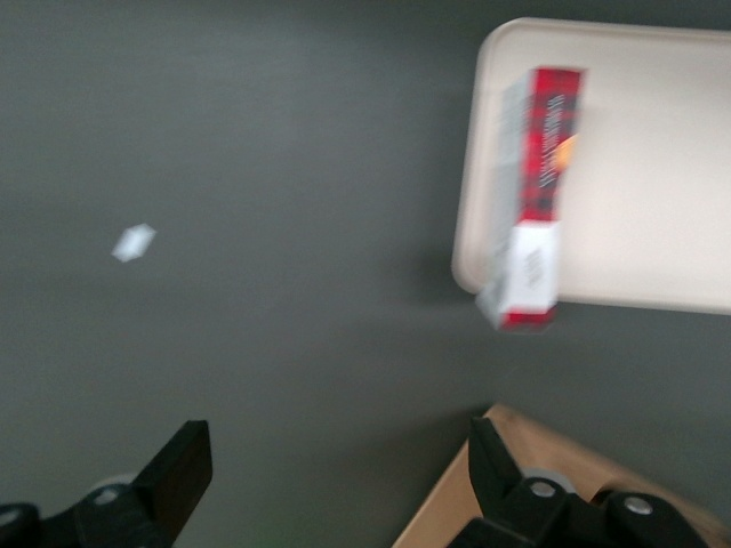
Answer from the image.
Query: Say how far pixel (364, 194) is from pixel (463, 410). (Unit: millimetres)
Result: 280 mm
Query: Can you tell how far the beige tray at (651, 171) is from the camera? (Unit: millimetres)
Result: 451 mm
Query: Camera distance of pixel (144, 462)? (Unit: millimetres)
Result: 564 mm
